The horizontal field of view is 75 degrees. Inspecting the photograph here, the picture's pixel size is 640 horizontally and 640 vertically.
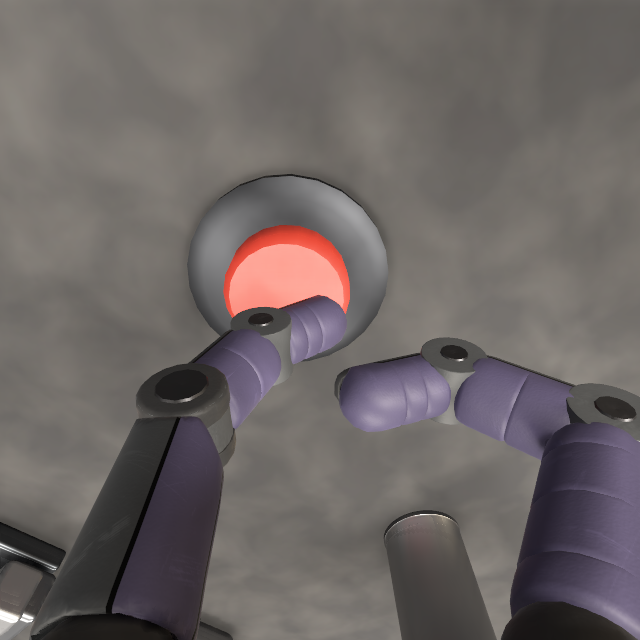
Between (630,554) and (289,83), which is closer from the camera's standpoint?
(630,554)

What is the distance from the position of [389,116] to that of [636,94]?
9.7 centimetres

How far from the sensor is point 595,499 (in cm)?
6.5

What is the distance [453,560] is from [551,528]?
0.738ft

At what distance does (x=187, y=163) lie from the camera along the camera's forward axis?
0.561 feet

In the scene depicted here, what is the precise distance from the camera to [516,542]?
0.30 m

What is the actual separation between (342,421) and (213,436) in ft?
0.52

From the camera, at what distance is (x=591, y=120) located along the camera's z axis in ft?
0.55

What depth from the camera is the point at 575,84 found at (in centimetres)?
16.1

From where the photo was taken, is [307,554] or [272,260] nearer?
[272,260]

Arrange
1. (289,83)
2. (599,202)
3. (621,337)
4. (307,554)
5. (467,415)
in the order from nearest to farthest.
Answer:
(467,415)
(289,83)
(599,202)
(621,337)
(307,554)

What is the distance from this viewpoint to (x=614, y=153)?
0.17 metres

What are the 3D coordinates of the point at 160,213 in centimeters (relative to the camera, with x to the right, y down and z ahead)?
(-6.9, -4.6, 18.1)

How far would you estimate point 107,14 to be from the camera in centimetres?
14.7

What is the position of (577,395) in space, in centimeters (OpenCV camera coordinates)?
(5.4, 1.6, 8.8)

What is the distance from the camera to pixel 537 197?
7.13 inches

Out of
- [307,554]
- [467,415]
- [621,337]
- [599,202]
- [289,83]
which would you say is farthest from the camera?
[307,554]

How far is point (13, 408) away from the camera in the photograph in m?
0.23

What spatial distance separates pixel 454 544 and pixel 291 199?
0.23 meters

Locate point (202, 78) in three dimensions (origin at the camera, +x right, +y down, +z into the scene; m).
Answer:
(-0.044, -0.091, 0.157)

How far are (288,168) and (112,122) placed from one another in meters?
0.07

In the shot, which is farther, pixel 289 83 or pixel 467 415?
pixel 289 83

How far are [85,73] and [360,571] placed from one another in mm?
343
